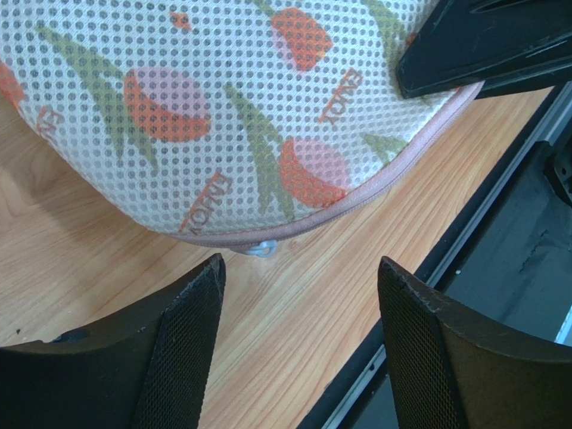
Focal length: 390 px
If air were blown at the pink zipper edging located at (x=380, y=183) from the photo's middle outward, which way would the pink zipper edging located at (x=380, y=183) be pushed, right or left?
right
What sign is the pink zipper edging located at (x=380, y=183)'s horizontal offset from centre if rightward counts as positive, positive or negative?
positive
